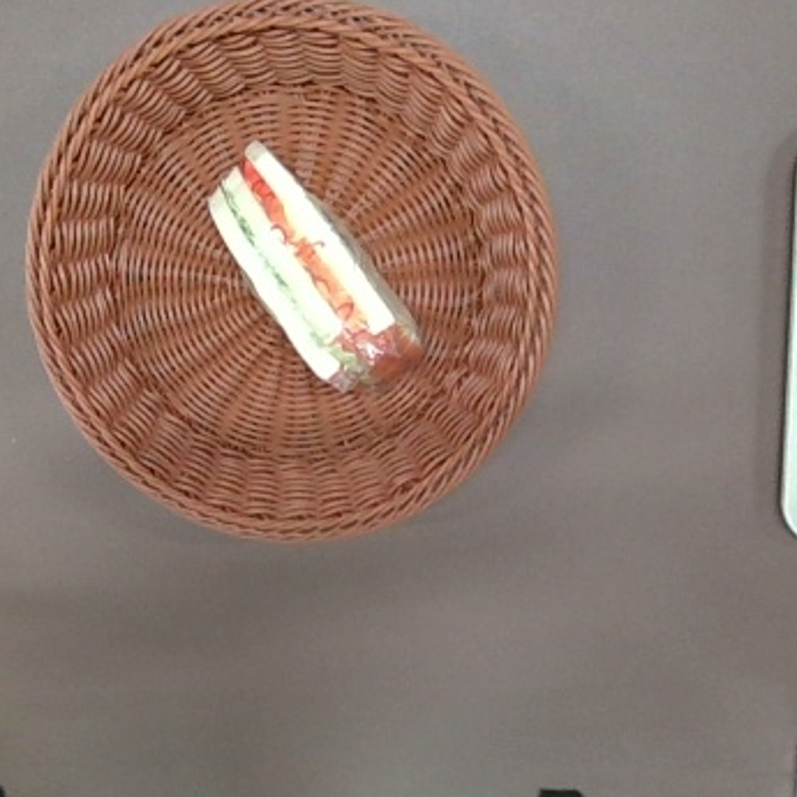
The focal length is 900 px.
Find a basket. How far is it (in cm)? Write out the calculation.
Pixel: (98, 366)
Opposite edges: (26, 266), (557, 266)
Size in the image = 557 - 26 = 531 px
Actual size ≈ 29.2 cm
Depth = focal length * actual size / size in the image = 900 * 29.2 / 531 = 49.5 cm
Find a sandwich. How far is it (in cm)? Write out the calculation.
Pixel: (310, 264)
Opposite edges: (265, 305), (350, 238)
Size in the image = sqrt((350 - 265)^2 + (305 - 238)^2) = 108 px
Actual size ≈ 5.4 cm
Depth = focal length * actual size / size in the image = 900 * 5.4 / 108 = 45.0 cm
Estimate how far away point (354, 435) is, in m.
0.562
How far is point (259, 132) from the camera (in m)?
0.508
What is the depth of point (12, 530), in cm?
60.2
